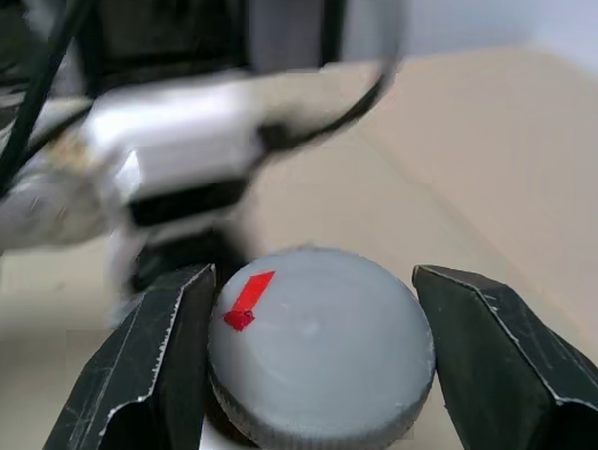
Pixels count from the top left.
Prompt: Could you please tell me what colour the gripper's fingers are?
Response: The gripper's fingers are black.

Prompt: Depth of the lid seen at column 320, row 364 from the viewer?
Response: 3.2 inches

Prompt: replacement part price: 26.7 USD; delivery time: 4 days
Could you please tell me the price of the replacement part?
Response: 26.7 USD

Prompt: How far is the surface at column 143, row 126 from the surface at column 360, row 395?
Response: 3.8 inches

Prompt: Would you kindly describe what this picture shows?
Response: A dark two-fingered gripper is around a round grey lid with a red mark, with a blurry white robotic device and cables on a pale surface behind it.

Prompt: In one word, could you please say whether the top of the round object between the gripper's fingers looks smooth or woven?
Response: Smooth

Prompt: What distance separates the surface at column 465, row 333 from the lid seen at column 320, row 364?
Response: 1.0 inches

